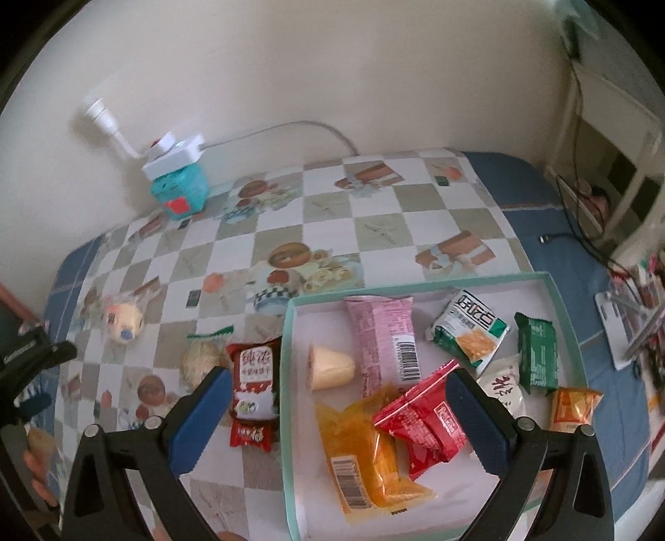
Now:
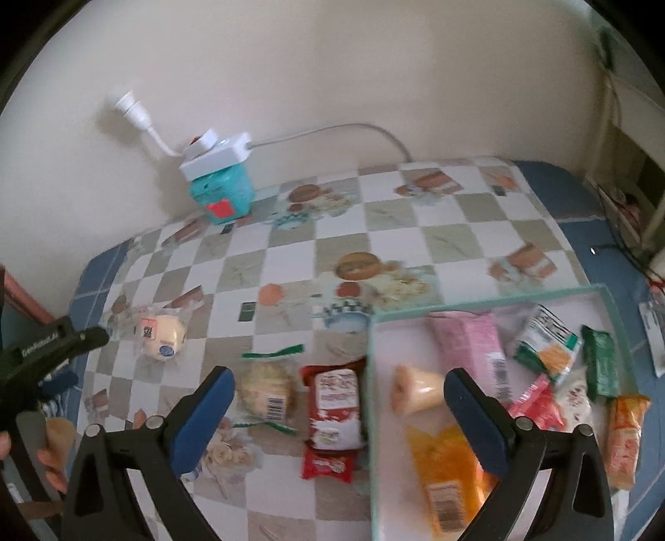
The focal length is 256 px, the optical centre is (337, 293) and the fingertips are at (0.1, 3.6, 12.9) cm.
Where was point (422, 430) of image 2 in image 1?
[332, 406]
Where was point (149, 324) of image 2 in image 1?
[112, 311]
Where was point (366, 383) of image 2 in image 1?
[280, 359]
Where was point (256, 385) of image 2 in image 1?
[194, 362]
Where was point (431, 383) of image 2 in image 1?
[334, 362]
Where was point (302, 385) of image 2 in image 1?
[231, 362]
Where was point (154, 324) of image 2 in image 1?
[117, 310]
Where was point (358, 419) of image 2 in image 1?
[272, 391]
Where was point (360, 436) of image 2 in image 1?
[274, 407]
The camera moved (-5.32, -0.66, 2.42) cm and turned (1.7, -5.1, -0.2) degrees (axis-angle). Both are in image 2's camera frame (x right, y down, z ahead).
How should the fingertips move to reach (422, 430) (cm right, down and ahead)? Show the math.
Same point in image 1: (332, 406)
Lens distortion: too large to triangulate
Estimated depth: about 16.8 cm
Right of the camera: about 6.5 cm
Down from the camera: about 10.5 cm
Offset = (right, down, depth) - fingertips = (6.5, 10.5, 16.8) - (0.1, 3.6, 12.9) = (6.4, 6.9, 3.9) cm
If I closed now, would that point be between the fingertips? no
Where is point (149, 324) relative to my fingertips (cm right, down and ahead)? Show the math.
Same point in image 1: (112, 311)
Lens distortion: too large to triangulate
Estimated depth: about 24.0 cm
Right of the camera: about -22.2 cm
Down from the camera: about 3.7 cm
Offset = (right, down, depth) - fingertips = (-22.2, 3.7, 24.0) - (0.1, 3.6, 12.9) = (-22.3, 0.1, 11.1) cm
If I closed now, would that point be between the fingertips? no
